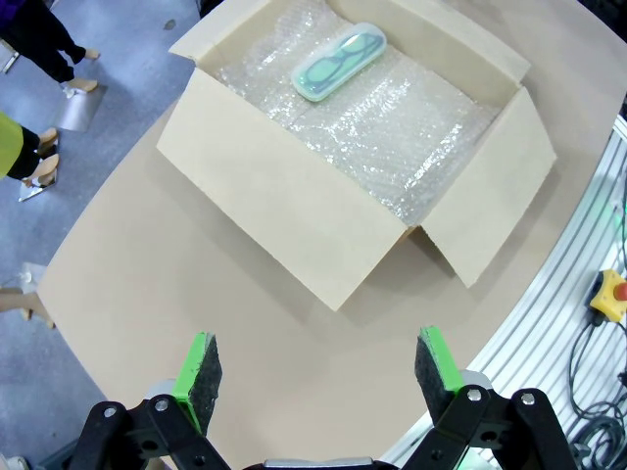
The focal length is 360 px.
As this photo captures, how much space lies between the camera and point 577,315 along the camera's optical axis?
1.809ft

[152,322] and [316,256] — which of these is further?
[152,322]

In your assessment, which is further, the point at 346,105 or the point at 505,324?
the point at 505,324

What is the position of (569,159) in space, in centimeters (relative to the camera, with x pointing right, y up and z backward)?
(40.9, 13.0, -45.4)

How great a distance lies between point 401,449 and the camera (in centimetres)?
52.9

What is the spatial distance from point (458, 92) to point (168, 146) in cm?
43.4

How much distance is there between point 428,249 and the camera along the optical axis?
0.457 meters

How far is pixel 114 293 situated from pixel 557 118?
768 millimetres

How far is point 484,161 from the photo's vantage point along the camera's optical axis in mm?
363

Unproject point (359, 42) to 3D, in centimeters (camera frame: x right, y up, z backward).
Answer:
(6.9, 30.0, -48.0)

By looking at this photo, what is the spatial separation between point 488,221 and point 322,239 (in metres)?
0.198

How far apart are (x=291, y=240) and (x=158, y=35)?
1863 millimetres

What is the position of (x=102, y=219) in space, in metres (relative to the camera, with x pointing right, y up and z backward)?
(-0.346, 0.034, -0.512)

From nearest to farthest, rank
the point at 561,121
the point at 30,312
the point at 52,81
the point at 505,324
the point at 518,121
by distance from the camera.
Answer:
the point at 518,121 → the point at 561,121 → the point at 505,324 → the point at 30,312 → the point at 52,81

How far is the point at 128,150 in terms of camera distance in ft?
4.961

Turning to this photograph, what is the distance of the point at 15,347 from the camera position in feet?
4.577

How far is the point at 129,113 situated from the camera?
5.081 ft

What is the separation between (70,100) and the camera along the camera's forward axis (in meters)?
1.623

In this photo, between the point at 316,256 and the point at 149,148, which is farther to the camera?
the point at 149,148

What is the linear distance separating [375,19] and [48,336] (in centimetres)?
187.8

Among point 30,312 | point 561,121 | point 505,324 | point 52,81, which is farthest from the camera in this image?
point 52,81

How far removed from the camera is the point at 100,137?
60.90 inches

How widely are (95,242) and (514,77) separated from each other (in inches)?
26.36
